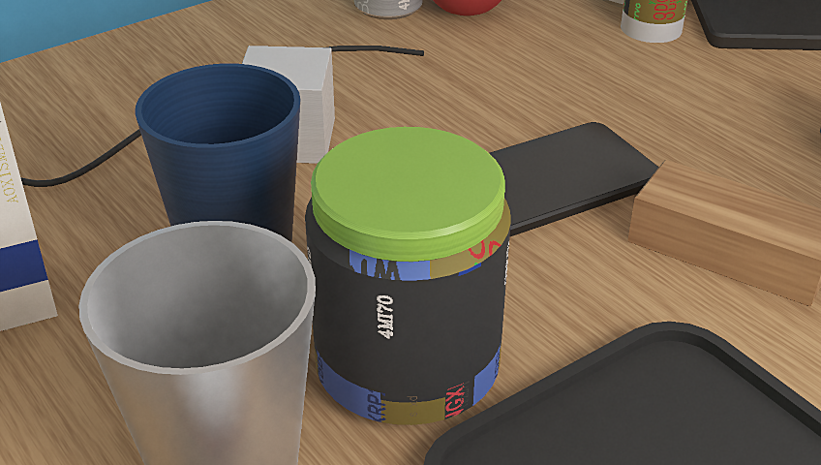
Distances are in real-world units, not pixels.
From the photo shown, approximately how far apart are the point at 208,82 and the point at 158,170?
0.061 metres

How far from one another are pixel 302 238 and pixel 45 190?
0.163m

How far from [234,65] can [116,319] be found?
16.7cm

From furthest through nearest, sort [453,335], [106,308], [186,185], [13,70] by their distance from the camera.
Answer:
[13,70]
[186,185]
[453,335]
[106,308]

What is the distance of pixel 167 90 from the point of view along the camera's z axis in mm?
522

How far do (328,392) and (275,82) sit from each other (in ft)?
0.513

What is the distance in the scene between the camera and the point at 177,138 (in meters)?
0.537

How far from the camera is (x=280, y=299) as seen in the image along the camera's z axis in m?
0.435

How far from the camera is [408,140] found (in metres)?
0.465

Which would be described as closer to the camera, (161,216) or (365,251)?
(365,251)

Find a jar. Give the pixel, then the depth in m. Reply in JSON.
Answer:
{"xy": [408, 273], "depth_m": 0.421}

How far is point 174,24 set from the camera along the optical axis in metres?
0.795

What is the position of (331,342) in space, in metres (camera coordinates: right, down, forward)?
(-0.035, 0.048, 0.462)

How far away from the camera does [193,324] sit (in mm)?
451

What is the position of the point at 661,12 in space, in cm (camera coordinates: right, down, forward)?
(18.1, -15.9, 76.0)

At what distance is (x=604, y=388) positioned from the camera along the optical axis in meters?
0.495

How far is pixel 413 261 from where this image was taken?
0.419 meters

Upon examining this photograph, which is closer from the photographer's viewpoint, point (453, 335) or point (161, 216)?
point (453, 335)
